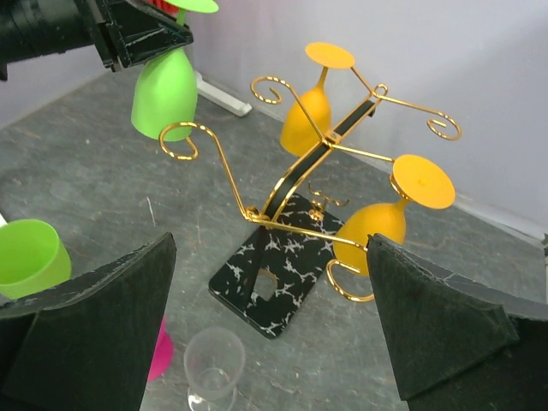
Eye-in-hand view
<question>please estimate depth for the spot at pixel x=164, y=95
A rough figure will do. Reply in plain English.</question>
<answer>The distance between the lens and the spot at pixel x=164, y=95 is 41 centimeters.</answer>
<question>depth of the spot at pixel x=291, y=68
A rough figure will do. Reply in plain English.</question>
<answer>The picture puts the spot at pixel x=291, y=68 at a depth of 73 centimeters.</answer>
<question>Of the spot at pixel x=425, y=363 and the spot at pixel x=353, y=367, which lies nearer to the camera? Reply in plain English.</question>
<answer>From the camera's viewpoint, the closer of the spot at pixel x=425, y=363 and the spot at pixel x=353, y=367 is the spot at pixel x=425, y=363.</answer>
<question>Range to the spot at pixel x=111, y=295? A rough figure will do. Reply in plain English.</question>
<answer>The camera's distance to the spot at pixel x=111, y=295 comes out to 9 centimeters.</answer>
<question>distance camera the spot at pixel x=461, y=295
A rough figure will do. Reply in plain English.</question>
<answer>Measured from the camera, the spot at pixel x=461, y=295 is 8 centimeters away.</answer>
